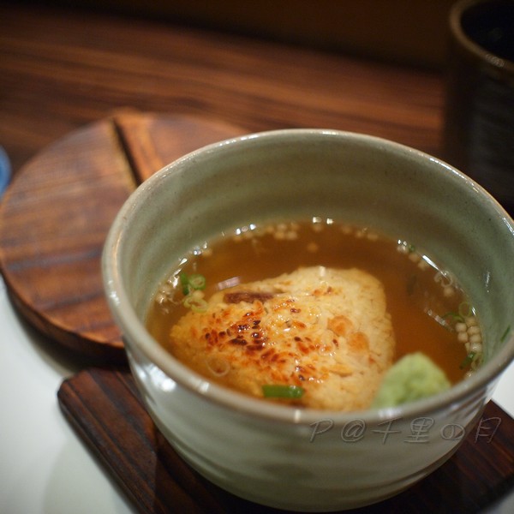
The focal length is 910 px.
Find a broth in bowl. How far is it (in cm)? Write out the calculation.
Location: (312, 312)
Endpoints: (152, 307), (476, 319)
Span in the image = √((476 − 152)² + (319 − 307)²) = 324 px
Real span ≈ 9.4 cm
Distance from the camera = focal length × real span / span in the image = 910 × 9.4 / 324 = 26.4 cm
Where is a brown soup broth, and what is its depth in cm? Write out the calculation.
Location: (335, 247)
Endpoints: (186, 257), (471, 308)
Span in the image = √((471 − 186)² + (308 − 257)²) = 290 px
Real span ≈ 9.2 cm
Distance from the camera = focal length × real span / span in the image = 910 × 9.2 / 290 = 28.9 cm
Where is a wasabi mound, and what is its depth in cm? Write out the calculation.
Location: (410, 381)
Endpoints: (374, 397), (440, 368)
Span in the image = √((440 − 374)² + (397 − 368)²) = 72 px
Real span ≈ 1.6 cm
Distance from the camera = focal length × real span / span in the image = 910 × 1.6 / 72 = 20.2 cm
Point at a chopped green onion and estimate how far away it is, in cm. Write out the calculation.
Location: (282, 391)
Endpoints: (262, 390), (304, 391)
Span in the image = √((304 − 262)² + (391 − 390)²) = 42 px
Real span ≈ 1.1 cm
Distance from the camera = focal length × real span / span in the image = 910 × 1.1 / 42 = 23.8 cm
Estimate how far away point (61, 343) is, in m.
0.295
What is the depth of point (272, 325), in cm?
24.8
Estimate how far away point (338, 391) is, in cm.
23.2
